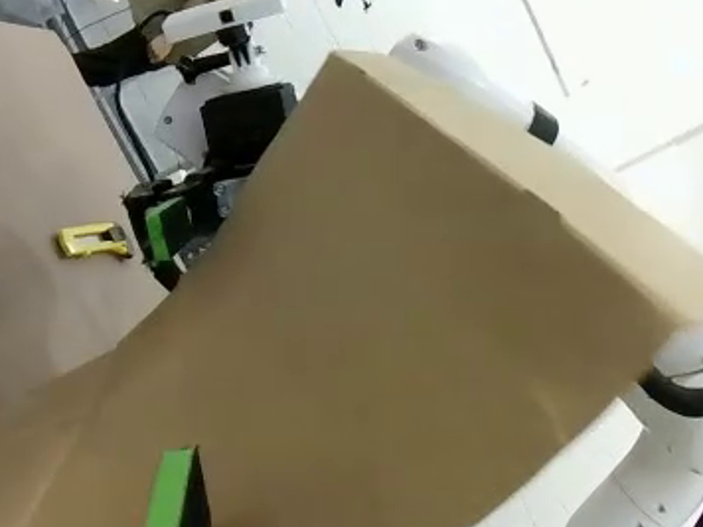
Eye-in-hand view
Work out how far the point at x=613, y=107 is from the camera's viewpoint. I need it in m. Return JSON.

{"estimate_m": 3.947}

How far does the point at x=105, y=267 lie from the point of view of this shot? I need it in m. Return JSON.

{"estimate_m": 0.592}

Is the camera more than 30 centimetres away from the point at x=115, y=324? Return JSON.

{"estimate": true}

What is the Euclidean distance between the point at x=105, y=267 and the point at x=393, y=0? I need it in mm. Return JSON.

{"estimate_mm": 3526}

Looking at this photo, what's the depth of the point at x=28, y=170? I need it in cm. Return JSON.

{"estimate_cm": 51.7}

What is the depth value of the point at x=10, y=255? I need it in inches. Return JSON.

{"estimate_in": 17.1}

